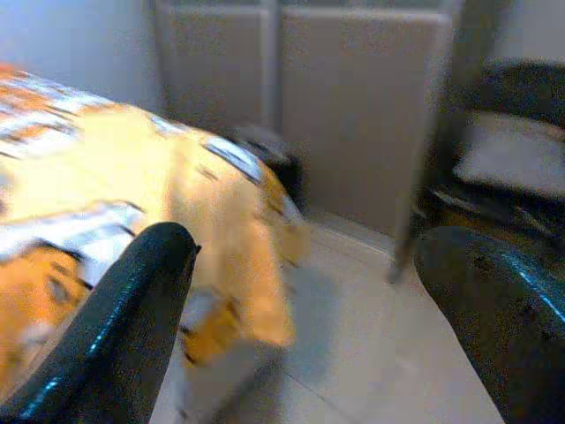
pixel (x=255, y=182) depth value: 62 centimetres
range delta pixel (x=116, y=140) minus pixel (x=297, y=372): -27 centimetres
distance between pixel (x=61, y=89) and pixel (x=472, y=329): 113 centimetres
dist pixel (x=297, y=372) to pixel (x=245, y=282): 40 centimetres
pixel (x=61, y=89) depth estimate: 96 centimetres
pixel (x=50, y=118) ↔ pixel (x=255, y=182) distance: 46 centimetres
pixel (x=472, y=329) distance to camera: 8 centimetres
